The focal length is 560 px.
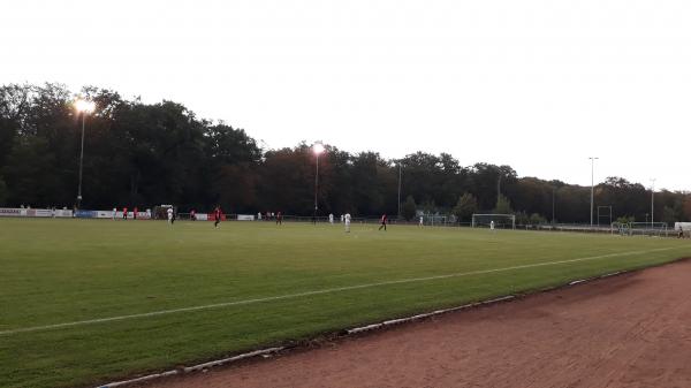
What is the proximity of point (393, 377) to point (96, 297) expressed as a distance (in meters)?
6.36

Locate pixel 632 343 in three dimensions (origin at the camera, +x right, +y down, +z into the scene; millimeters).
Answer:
(4395, 2290, 8602)

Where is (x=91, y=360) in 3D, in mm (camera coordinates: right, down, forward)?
(-2940, 1934, 6512)

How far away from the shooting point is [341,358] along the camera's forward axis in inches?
289

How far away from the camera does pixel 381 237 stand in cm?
3697

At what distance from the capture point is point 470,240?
38.2 metres

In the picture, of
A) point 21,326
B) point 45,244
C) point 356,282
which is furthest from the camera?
point 45,244

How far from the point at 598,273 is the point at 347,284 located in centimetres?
1026

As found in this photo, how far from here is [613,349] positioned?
8148 millimetres

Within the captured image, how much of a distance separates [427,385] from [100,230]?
106 ft

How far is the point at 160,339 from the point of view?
762 cm

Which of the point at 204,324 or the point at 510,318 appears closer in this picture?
the point at 204,324

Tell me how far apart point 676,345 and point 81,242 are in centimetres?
2188

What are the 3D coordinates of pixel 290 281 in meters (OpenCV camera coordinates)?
(-1.31, 2.09, 13.45)

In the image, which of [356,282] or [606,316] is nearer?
[606,316]

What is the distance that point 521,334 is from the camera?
9.16 meters

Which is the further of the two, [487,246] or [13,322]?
[487,246]

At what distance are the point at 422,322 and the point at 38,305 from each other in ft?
21.2

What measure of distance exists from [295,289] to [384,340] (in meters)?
4.23

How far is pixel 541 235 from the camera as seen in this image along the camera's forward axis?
55.2m

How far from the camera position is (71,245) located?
21.4m

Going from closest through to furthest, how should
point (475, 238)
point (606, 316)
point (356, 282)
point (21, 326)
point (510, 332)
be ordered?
point (21, 326) < point (510, 332) < point (606, 316) < point (356, 282) < point (475, 238)

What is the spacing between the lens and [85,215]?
71125 mm
